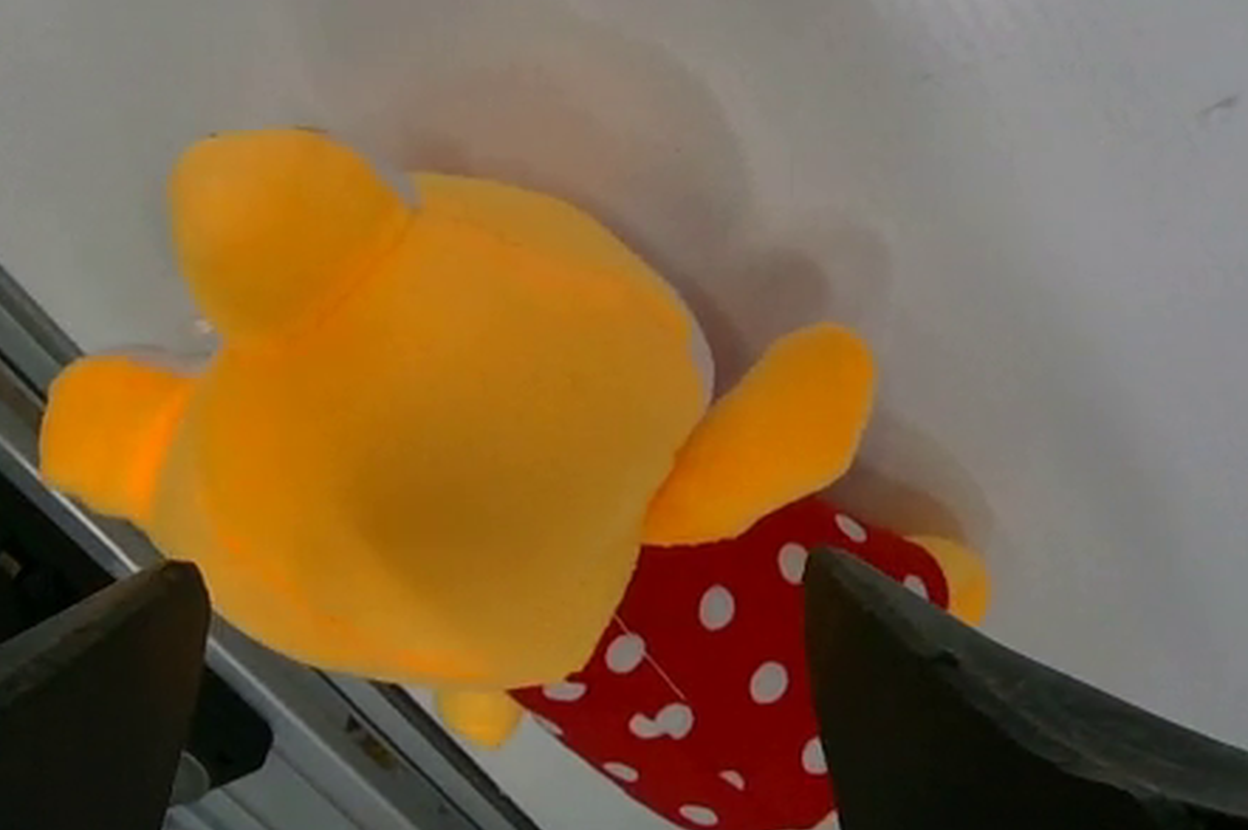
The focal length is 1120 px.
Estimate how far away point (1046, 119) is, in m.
0.216
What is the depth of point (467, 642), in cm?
19.5
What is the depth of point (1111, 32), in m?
0.206
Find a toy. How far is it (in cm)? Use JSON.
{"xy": [441, 424], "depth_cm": 17.8}
